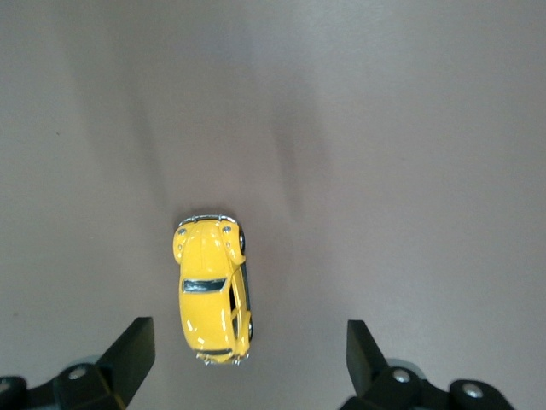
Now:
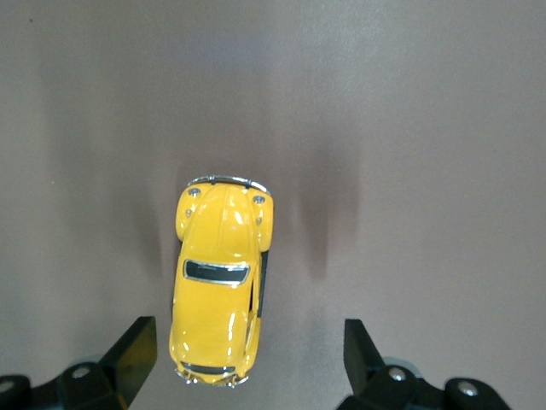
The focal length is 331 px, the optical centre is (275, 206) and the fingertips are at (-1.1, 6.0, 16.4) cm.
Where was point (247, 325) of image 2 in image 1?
[231, 319]
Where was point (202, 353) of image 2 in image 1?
[208, 341]
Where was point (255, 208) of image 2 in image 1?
[224, 236]
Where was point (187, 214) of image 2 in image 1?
[179, 248]
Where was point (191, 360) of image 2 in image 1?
[201, 347]
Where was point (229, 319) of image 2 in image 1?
[221, 315]
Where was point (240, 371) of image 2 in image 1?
[239, 351]
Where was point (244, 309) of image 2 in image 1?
[227, 308]
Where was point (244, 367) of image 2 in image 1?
[242, 348]
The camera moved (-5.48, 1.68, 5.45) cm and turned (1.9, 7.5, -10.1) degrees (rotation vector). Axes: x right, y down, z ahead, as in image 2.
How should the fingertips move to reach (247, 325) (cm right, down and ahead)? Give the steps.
In image 1: (231, 319)
Lens distortion: small
With the camera's turn undone = (231, 319) rotated by (-1.9, -7.5, 10.1) degrees = (164, 321)
Shift in x = 164 - 247 = -83 px
Pixels from centre = 164 - 275 = -111 px
Depth = (focal length × move right - pixels from centre × move ahead) / shift = (331 × (-5.48) - (-111) × 5.45) / (-83) = (-1813.88 - (-604.95)) / (-83) = -1208.93 / (-83) = 14.6 cm
Right of the camera = (x - centre x) × depth / focal length = (247 - 275) × 14.6 / 331 = -1.2 cm
Down from the camera = (y - centre y) × depth / focal length = (325 - 206) × 14.6 / 331 = 5.2 cm
From the fingertips = (right, down, depth) - fingertips = (-1.2, 5.2, 14.6) - (-1.1, 6.0, 16.4) = (-0.1, -0.8, -1.8) cm
Is that point where the fingertips would close? yes
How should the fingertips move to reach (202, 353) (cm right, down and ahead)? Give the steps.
In image 1: (208, 341)
Lens distortion: small
With the camera's turn undone = (208, 341) rotated by (-1.9, -7.5, 10.1) degrees = (135, 341)
Shift in x = 135 - 202 = -67 px
Pixels from centre = 135 - 275 = -140 px
Depth = (focal length × move right - pixels from centre × move ahead) / shift = (331 × (-5.48) - (-140) × 5.45) / (-67) = (-1813.88 - (-763)) / (-67) = -1050.88 / (-67) = 15.7 cm
Right of the camera = (x - centre x) × depth / focal length = (202 - 275) × 15.7 / 331 = -3.5 cm
Down from the camera = (y - centre y) × depth / focal length = (353 - 206) × 15.7 / 331 = 7.0 cm
From the fingertips = (right, down, depth) - fingertips = (-3.5, 7.0, 15.7) - (-1.1, 6.0, 16.4) = (-2.4, 1.0, -0.7) cm
Is that point where the fingertips would close? maybe
